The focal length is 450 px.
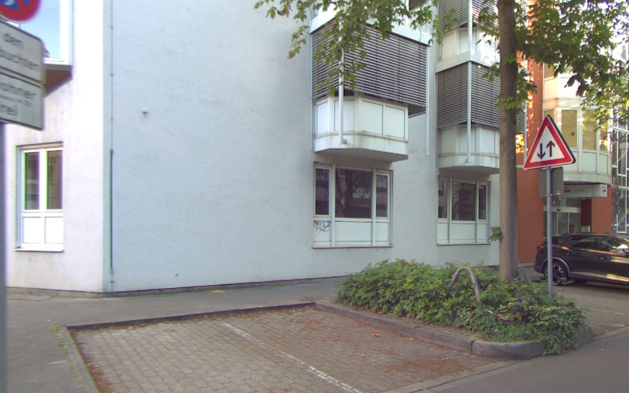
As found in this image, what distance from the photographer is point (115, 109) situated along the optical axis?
909 cm

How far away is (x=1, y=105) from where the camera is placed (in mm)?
3105

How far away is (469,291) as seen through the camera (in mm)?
6521

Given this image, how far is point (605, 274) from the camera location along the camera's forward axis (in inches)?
444

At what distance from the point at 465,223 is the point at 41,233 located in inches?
476

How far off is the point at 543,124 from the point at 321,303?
15.8 ft

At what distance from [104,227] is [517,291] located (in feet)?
24.6

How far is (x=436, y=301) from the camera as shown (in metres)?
6.68

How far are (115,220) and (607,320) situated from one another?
9.26 m

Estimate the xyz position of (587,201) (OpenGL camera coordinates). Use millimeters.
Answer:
(12881, -186, -20272)

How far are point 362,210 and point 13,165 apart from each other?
32.1 feet

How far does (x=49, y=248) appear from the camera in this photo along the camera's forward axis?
9319mm

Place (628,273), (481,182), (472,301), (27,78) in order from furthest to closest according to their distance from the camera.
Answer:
1. (481,182)
2. (628,273)
3. (472,301)
4. (27,78)

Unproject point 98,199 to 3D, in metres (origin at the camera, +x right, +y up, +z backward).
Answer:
(-4.13, -0.07, -8.88)

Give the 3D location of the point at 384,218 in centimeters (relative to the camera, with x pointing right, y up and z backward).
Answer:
(208, -61, -1293)

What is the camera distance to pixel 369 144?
437 inches

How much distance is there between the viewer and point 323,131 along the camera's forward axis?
11098mm

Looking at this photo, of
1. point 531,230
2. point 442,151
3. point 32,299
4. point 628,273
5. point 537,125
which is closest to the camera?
point 537,125

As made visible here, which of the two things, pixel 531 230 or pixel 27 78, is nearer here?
pixel 27 78

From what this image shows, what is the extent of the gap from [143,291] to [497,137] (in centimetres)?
720

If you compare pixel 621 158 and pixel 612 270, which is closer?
pixel 612 270

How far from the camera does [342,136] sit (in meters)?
10.9

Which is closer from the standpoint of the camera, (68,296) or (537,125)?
(537,125)
